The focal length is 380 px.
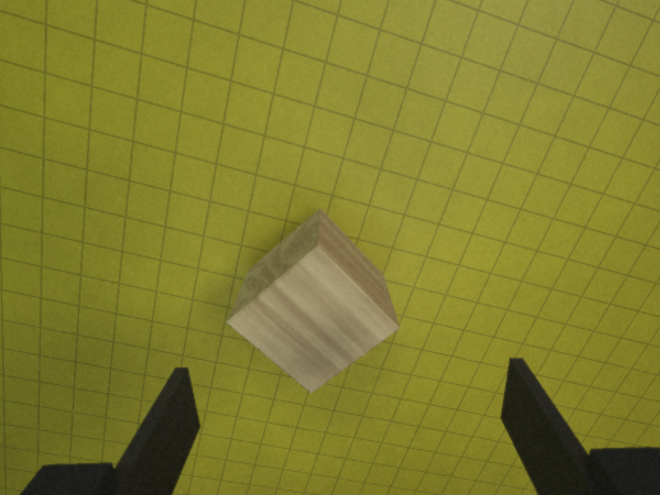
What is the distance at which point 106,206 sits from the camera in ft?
0.75

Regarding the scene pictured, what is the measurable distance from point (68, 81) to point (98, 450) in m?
0.26

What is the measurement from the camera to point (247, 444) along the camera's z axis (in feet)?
0.99

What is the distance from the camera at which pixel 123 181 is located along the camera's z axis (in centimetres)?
22.2

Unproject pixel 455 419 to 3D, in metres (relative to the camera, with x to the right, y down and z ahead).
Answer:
(0.098, 0.133, 0.295)

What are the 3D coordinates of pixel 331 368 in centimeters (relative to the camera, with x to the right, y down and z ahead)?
(0.1, 6.2, 19.9)

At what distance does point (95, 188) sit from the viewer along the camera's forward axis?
22.3 centimetres

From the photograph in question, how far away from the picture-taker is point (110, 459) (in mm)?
306

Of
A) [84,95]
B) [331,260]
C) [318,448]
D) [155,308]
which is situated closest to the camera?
[331,260]

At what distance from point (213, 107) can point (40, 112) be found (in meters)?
0.09

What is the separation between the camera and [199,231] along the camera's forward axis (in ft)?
0.77

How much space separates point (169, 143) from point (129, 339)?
5.41 inches

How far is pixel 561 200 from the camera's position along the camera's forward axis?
0.745ft

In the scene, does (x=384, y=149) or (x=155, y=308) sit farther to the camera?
(x=155, y=308)

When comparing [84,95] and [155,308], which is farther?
[155,308]

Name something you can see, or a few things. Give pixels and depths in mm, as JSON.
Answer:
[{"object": "block", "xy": [314, 304], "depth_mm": 184}]

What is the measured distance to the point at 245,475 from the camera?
31.5cm

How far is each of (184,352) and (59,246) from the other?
0.333ft
